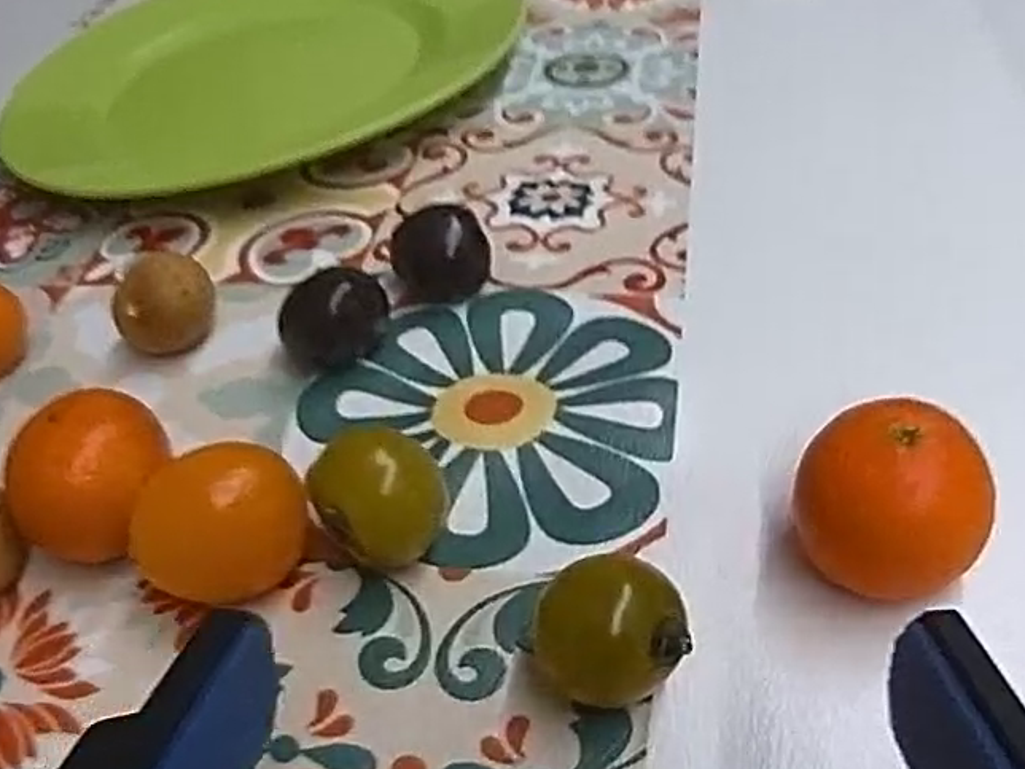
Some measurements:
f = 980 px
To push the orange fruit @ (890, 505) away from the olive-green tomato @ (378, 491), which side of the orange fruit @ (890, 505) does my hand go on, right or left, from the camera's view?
left
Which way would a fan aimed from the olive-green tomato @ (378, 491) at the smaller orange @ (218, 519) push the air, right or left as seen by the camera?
left
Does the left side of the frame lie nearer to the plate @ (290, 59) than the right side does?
yes
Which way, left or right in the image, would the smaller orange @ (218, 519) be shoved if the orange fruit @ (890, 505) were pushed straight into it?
left
